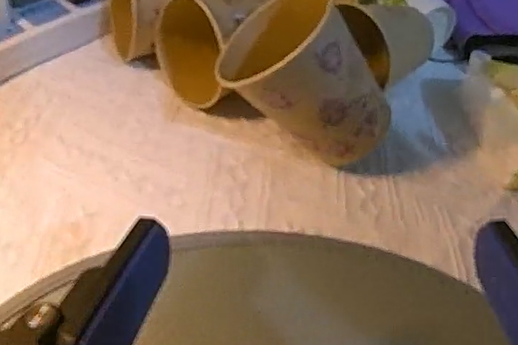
Q1. If a detector's box for the power strip landed squarely on the cup, is the box displaced to the right or left of where it belongs?
A1. Right.

Q2. Is it false or true that the cup lies on the side of the power strip opposite the left?
A2. True.

